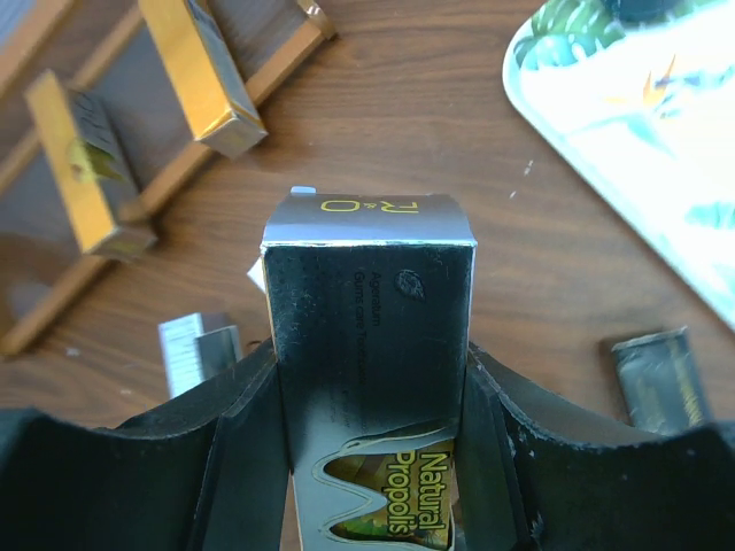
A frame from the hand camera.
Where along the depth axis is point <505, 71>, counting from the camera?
32.5 cm.
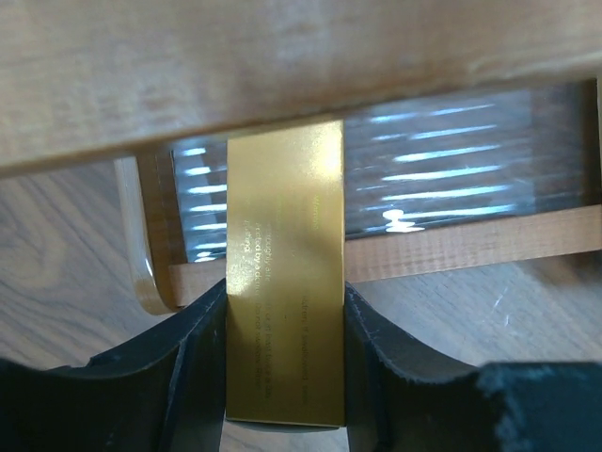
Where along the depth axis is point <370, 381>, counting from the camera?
7.5 cm.
